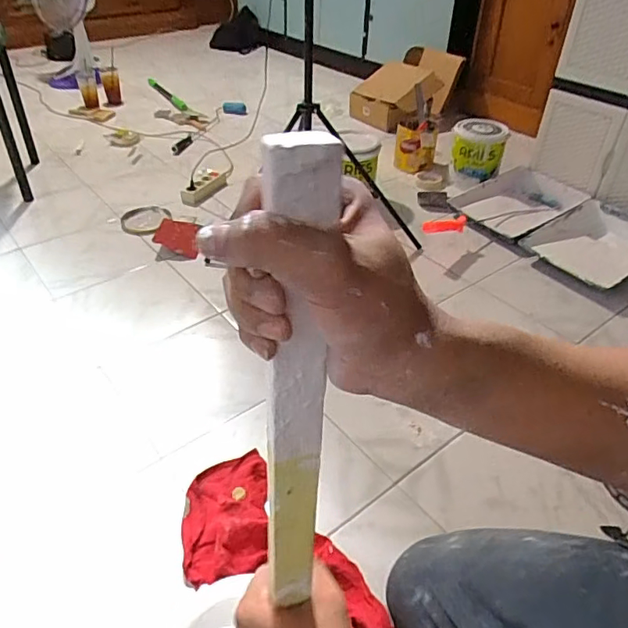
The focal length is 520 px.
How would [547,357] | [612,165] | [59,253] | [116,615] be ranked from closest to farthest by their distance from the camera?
[547,357] → [116,615] → [59,253] → [612,165]

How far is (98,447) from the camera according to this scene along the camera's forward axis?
97.5 cm

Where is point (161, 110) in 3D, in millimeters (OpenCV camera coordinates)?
(-722, -962, 2475)

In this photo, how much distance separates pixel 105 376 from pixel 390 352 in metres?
1.018

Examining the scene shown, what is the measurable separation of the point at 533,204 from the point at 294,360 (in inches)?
66.29

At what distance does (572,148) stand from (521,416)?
1689 mm

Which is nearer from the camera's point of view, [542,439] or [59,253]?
[542,439]

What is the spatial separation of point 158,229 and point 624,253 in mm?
1351

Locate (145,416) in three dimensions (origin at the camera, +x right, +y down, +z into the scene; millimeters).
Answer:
(-336, 205, 1046)

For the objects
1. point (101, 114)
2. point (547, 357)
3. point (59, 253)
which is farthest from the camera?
point (101, 114)

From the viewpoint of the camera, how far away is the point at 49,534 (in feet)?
2.758

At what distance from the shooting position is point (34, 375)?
1.117 m

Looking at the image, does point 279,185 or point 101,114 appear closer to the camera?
point 279,185

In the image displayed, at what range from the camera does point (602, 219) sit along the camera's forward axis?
1.625 meters

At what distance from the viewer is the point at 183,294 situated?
4.406 feet

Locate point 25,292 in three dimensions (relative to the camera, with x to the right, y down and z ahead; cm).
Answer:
(-73.1, -5.4, 132.6)

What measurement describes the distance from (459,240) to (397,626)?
1.119 metres

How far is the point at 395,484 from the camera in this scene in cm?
92.6

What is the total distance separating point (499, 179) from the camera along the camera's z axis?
5.972 ft

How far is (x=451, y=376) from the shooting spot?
25.9 centimetres

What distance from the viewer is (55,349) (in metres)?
1.164

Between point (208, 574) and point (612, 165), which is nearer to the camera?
point (208, 574)

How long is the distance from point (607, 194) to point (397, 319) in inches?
66.55
